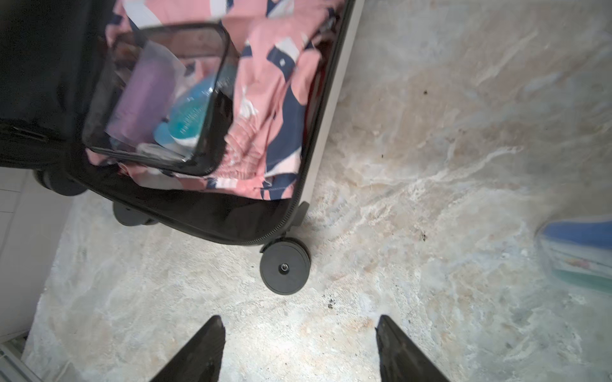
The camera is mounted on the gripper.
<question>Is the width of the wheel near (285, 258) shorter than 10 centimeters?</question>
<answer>yes</answer>
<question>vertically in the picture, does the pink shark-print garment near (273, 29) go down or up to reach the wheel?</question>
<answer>down</answer>
